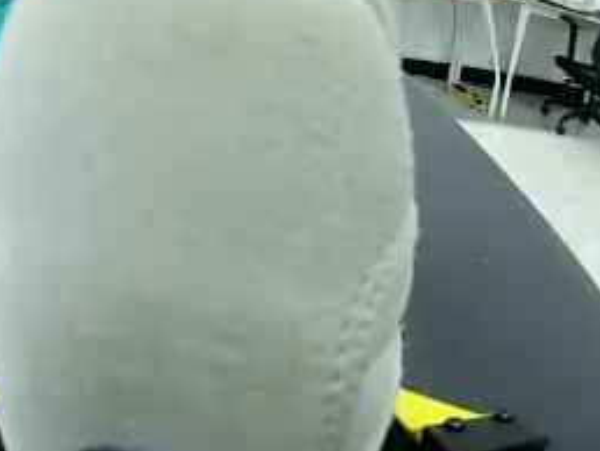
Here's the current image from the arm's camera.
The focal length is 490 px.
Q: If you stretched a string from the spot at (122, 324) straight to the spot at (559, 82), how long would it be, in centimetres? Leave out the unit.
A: 401.3
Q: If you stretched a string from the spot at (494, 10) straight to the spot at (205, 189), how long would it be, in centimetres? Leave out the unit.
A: 337.3
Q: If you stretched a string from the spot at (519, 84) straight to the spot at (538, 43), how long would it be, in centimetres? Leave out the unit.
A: 35.3
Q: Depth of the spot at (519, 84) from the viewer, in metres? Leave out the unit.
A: 3.304
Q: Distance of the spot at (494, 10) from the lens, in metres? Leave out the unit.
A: 2.829
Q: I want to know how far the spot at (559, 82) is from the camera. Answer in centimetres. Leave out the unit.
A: 331.1
